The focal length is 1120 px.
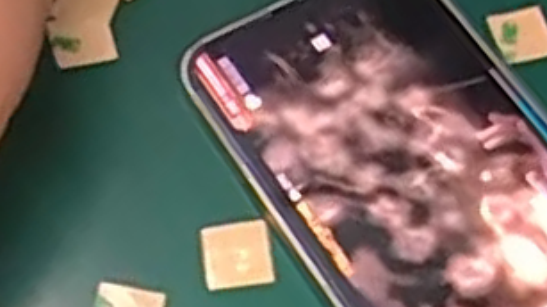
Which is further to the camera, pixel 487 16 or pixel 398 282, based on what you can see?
pixel 487 16

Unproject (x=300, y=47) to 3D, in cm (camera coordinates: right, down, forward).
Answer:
(0.7, -2.6, 27.7)

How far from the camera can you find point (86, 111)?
27.6cm

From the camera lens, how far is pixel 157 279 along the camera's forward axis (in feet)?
0.835

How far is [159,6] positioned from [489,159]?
94 mm

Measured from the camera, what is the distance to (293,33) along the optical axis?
0.279m

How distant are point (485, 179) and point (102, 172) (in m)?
0.091

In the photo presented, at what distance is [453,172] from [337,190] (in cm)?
2.8

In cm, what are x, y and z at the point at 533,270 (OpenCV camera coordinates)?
(5.8, 2.6, 25.1)

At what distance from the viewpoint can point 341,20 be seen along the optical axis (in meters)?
0.282

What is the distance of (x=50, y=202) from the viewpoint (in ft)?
0.864

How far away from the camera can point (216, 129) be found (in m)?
0.266

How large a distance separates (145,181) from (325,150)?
0.144ft

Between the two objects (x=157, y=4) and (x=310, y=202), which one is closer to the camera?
(x=310, y=202)

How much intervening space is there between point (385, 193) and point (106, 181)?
67mm

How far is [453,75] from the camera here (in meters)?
0.276

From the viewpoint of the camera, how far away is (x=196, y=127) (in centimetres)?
27.4

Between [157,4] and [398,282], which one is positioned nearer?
[398,282]

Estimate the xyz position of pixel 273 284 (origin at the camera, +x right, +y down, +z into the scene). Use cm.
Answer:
(0.0, 3.0, 25.6)

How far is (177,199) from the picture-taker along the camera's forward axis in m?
0.265

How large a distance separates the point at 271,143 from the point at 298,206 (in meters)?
0.017
